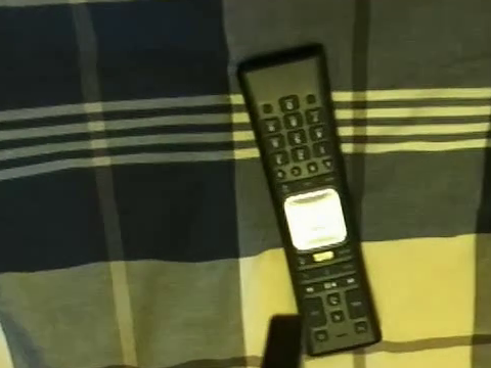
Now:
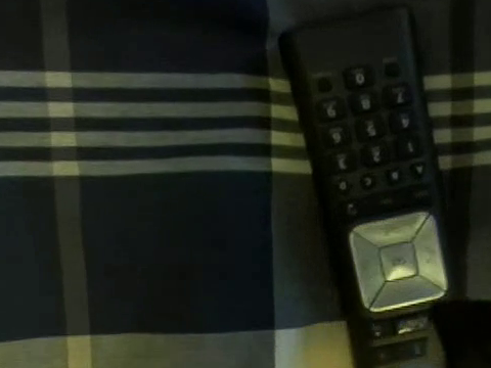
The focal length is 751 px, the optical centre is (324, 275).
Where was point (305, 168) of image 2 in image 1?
[255, 153]
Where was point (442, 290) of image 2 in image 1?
[343, 236]
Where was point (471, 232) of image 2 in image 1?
[364, 194]
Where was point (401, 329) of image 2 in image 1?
[317, 259]
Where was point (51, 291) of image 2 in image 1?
[99, 238]
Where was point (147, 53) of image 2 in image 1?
[150, 87]
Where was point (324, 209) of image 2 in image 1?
[269, 185]
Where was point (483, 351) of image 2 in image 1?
on the gripper
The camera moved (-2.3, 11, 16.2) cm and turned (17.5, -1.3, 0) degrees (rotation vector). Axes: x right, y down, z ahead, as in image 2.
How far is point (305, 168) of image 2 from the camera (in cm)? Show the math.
In image 1: (255, 153)
Lens distortion: small
Corrected for the turn = (255, 153) rotated by (-17.5, 1.3, 0) degrees = (272, 384)
Shift in y = 384 - 168 = 216 px
Pixels from centre = 384 - 275 = 109 px
Depth = (focal length * move down - pixels from centre * move ahead) / shift = (751 * 11 - 109 * 16.2) / 216 = (8261 - 1765.8) / 216 = 6495.2 / 216 = 30.1 cm
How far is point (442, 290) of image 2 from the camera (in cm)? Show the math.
In image 1: (343, 236)
Lens distortion: small
Corrected for the turn = (343, 236) rotated by (-17.5, 1.3, 0) degrees = (361, 470)
Shift in y = 470 - 290 = 180 px
Pixels from centre = 470 - 275 = 195 px
Depth = (focal length * move down - pixels from centre * move ahead) / shift = (751 * 11 - 195 * 16.2) / 180 = (8261 - 3159) / 180 = 5102 / 180 = 28.3 cm
